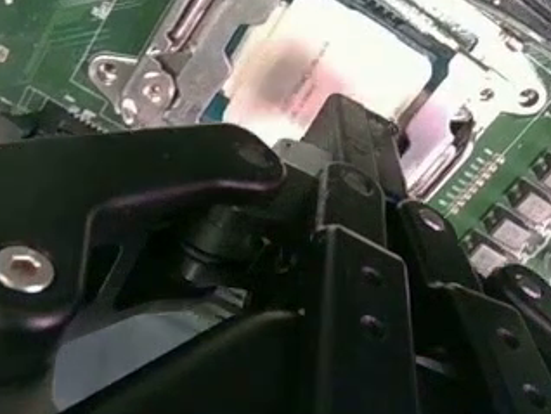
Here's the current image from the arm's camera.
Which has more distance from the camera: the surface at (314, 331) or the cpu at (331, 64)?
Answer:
The cpu at (331, 64).
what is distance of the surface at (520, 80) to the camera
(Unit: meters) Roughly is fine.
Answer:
0.17 metres.
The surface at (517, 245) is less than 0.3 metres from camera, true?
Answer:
Yes.
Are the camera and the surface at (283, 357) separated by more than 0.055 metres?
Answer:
Yes.
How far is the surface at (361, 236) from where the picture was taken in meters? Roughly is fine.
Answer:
0.11 metres.
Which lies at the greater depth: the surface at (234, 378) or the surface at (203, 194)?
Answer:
The surface at (203, 194).
